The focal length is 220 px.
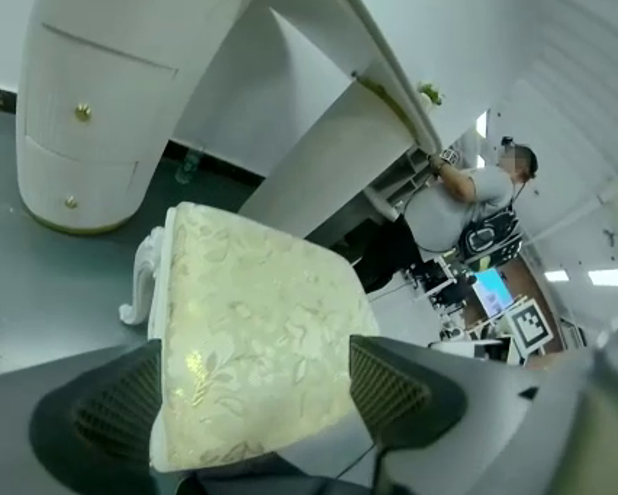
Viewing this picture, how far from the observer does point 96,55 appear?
0.14 m

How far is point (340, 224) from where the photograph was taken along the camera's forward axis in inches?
51.17

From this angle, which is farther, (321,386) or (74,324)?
(74,324)

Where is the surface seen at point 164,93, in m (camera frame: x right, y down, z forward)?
(-0.245, -0.280, 0.281)

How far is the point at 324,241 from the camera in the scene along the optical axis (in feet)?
4.44

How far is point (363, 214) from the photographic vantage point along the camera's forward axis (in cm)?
120.3

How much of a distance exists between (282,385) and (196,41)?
477 millimetres

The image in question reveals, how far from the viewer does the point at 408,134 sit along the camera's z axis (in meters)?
0.58

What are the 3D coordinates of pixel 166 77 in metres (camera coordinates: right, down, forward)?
(-0.226, -0.290, 0.254)

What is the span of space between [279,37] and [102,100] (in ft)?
2.21

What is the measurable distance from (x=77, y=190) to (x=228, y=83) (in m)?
0.63

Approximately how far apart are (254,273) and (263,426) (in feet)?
0.42

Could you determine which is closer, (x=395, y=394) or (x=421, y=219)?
(x=395, y=394)

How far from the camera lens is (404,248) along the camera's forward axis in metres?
1.18

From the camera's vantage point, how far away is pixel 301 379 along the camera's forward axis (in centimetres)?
17.7

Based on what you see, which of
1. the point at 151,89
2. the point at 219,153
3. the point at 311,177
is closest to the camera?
the point at 151,89

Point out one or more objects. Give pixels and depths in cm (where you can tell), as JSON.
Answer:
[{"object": "stool", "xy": [254, 324], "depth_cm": 17.3}, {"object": "drawer pedestal", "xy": [102, 77], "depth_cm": 17.4}, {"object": "person", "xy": [486, 186]}]

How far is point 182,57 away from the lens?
0.798 feet
